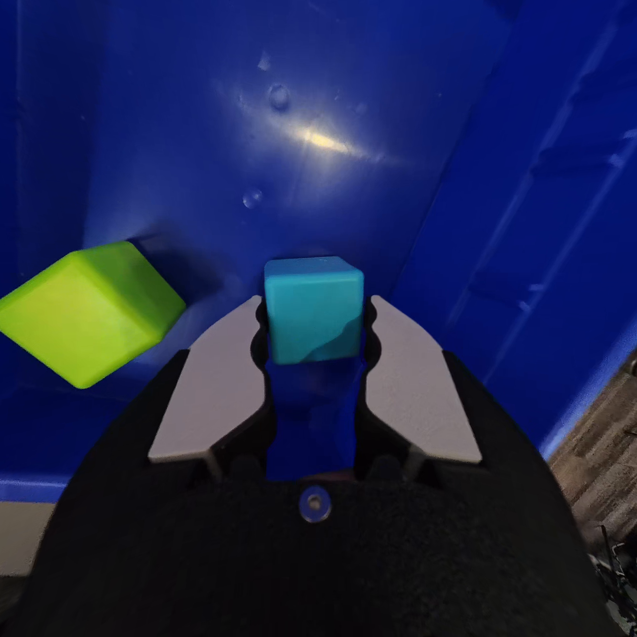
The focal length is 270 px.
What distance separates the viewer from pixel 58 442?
12.6cm

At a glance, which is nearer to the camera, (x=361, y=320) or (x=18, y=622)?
(x=18, y=622)

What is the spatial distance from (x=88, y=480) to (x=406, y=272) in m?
0.153

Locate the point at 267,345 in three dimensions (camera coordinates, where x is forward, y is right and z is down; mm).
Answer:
(109, -21, 11)

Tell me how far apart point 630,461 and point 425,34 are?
8.714 ft

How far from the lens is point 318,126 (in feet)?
0.410

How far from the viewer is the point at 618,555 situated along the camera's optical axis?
211.9 centimetres

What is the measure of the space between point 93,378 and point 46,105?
109 millimetres

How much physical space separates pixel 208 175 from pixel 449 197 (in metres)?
0.118

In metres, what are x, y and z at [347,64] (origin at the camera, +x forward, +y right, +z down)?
(0.118, 0.013, -0.113)

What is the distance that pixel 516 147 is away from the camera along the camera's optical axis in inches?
4.26

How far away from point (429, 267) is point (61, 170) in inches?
6.79

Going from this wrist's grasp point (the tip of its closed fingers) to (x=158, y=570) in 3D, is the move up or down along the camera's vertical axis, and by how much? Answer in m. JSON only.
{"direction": "down", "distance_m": 0.048}

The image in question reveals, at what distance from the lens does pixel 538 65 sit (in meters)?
0.107

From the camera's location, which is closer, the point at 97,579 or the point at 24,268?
the point at 97,579

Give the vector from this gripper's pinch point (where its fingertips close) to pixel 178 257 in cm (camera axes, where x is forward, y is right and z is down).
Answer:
(-0.9, -7.0, -2.1)

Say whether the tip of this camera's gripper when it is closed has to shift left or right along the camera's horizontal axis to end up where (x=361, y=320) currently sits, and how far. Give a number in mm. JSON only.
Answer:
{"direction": "right", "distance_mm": 20}

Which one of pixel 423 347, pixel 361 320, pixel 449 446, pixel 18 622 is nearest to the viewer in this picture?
pixel 18 622

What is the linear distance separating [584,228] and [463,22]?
0.371ft

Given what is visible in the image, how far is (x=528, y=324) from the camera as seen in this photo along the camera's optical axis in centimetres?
9.1

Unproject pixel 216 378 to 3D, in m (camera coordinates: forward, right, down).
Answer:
(0.080, -0.031, 0.018)

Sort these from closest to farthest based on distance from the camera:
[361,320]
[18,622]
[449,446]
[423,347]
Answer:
[18,622], [449,446], [423,347], [361,320]

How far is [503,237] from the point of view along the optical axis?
0.105 metres

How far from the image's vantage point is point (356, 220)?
0.144m

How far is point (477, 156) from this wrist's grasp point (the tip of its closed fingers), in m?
0.102

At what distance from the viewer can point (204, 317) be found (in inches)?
5.83

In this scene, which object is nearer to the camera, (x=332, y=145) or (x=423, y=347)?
(x=423, y=347)
